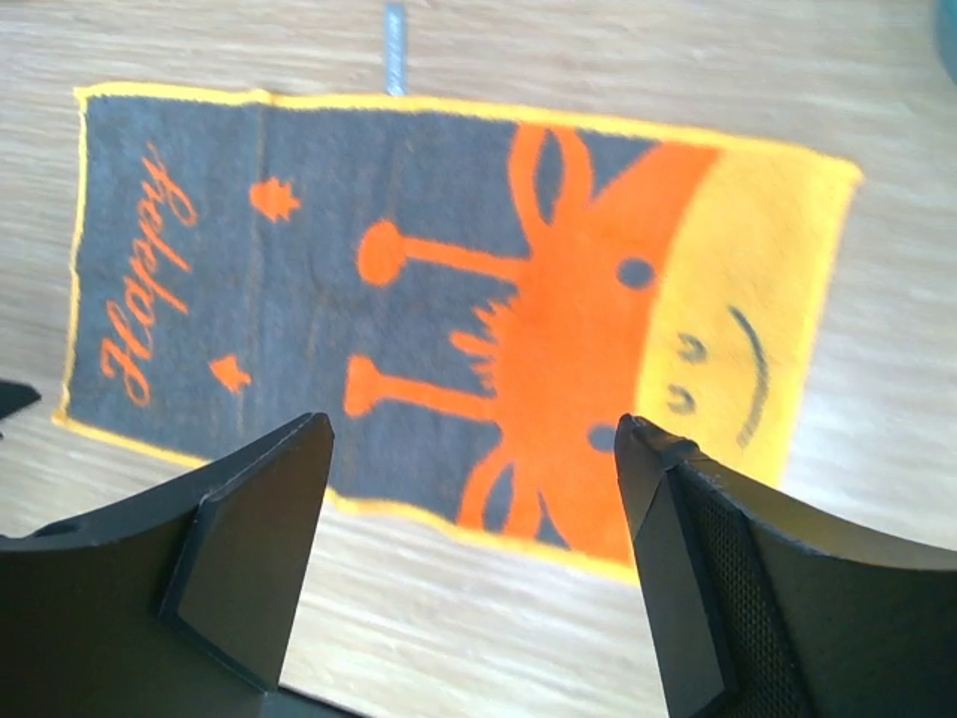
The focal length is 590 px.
The towel @ x=473, y=280 measures 10.1 in across.
